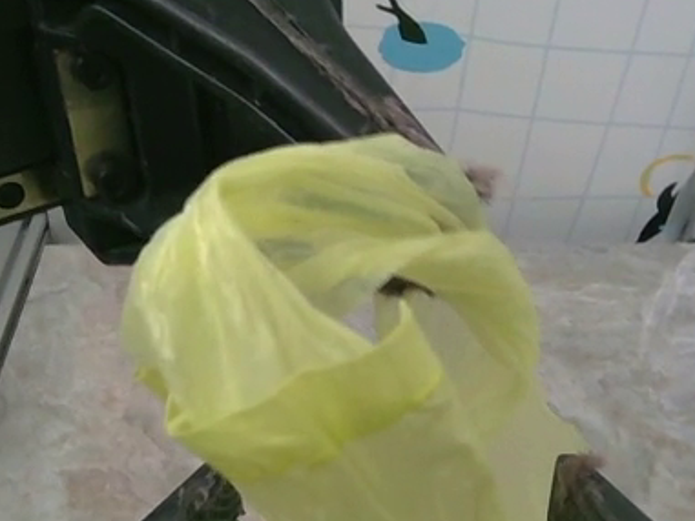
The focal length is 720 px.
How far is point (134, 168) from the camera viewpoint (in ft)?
0.434

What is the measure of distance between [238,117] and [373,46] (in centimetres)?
59.1

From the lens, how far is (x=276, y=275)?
76mm

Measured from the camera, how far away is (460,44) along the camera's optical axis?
2.248 feet

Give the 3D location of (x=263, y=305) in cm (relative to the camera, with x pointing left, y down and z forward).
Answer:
(0.9, 0.5, 7.4)

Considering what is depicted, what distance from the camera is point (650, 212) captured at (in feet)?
2.780

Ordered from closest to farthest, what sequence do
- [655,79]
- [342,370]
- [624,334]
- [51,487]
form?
1. [342,370]
2. [51,487]
3. [624,334]
4. [655,79]

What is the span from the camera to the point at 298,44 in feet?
0.326

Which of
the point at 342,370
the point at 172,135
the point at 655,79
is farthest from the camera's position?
the point at 655,79

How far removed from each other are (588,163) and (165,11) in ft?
2.480

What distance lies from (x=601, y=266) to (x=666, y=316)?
88 millimetres

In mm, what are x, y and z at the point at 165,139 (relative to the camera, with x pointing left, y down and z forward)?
(32, -21, 125)

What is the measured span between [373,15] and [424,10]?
4.9cm

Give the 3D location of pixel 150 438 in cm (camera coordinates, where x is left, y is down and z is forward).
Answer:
(13.6, 12.3, 50.3)

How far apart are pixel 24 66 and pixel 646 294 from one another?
2.262ft

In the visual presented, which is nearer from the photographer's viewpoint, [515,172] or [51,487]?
[51,487]

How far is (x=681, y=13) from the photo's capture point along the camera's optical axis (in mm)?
700

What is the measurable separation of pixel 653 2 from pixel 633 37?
0.038 m

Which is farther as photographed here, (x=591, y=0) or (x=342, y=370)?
(x=591, y=0)

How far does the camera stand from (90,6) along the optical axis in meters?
0.108

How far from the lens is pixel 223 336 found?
74 millimetres

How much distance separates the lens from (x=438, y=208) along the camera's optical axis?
86 millimetres

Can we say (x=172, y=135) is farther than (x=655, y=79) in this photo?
No
